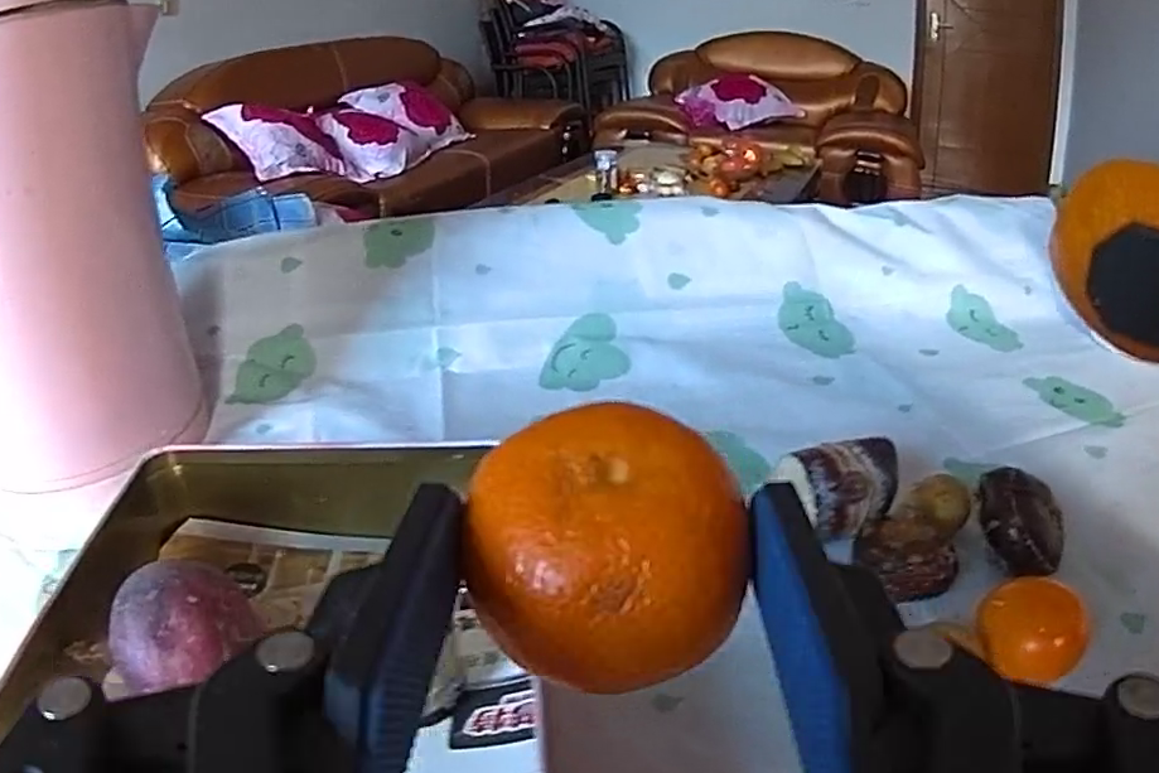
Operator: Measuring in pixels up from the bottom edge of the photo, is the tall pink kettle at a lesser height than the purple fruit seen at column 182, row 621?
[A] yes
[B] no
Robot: B
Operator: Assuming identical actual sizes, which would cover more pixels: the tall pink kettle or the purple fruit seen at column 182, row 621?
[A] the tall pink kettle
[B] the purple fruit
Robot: B
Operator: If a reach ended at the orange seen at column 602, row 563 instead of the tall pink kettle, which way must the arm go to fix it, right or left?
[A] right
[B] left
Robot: B
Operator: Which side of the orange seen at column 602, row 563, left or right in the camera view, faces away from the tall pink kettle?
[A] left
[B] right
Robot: B
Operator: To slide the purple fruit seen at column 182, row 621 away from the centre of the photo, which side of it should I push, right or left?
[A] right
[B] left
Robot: A
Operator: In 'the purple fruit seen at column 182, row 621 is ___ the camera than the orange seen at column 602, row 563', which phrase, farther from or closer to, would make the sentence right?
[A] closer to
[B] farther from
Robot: B
